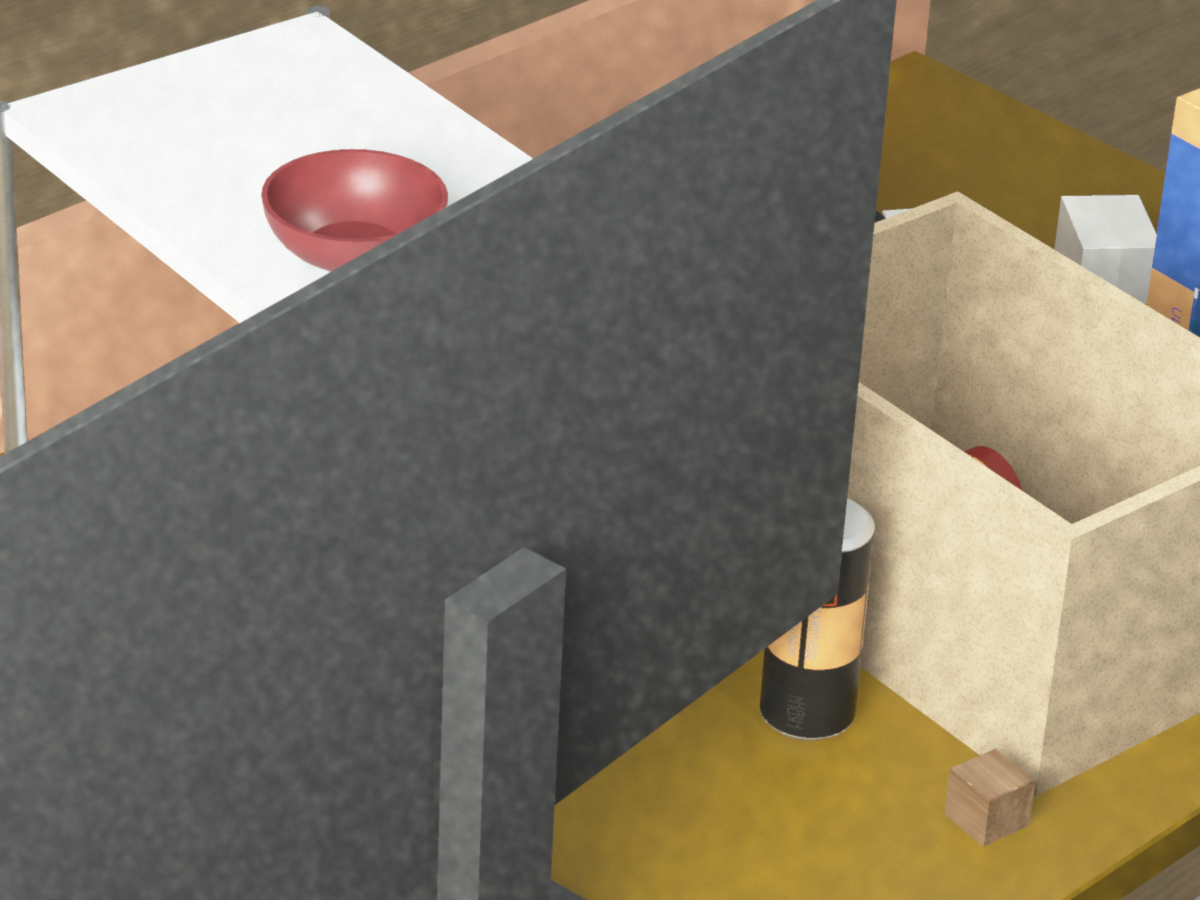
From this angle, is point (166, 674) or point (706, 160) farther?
point (706, 160)

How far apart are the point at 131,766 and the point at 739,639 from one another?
0.467 m

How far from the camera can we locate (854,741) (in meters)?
2.036

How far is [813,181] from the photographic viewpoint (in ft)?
5.830

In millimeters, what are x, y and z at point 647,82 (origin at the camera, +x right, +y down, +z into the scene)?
(32, -250, 2520)

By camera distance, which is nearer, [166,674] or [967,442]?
[166,674]

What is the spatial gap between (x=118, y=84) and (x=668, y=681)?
1.487 ft

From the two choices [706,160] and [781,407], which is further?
[781,407]

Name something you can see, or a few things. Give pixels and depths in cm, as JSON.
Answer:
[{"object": "block", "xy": [1109, 239], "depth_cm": 241.9}]

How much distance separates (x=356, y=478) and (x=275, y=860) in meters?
0.185

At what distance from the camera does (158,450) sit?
4.747 ft

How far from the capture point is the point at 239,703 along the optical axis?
5.114 feet

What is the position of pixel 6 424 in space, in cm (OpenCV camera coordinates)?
(-33.3, -1.4, 207.7)

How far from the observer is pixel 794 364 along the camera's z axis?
183.2 centimetres

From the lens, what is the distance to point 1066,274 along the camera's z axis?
213.9cm

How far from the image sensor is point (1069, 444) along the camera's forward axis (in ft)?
7.169

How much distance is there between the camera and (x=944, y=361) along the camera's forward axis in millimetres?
2254

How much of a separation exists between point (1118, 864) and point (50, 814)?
692mm
